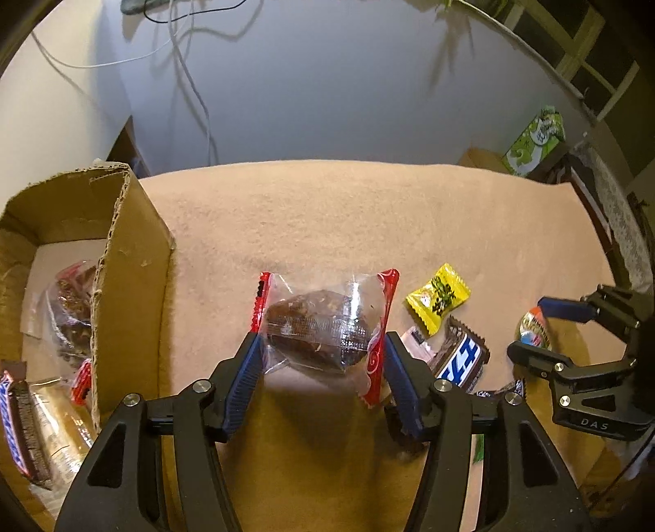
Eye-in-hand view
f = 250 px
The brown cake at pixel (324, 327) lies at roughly 4 in from the camera.
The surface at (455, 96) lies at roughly 18 in from the camera.
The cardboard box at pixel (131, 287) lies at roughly 3 in from the camera.
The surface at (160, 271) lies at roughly 5 in from the camera.
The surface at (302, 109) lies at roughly 19 in from the camera.
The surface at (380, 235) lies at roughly 6 in from the camera.
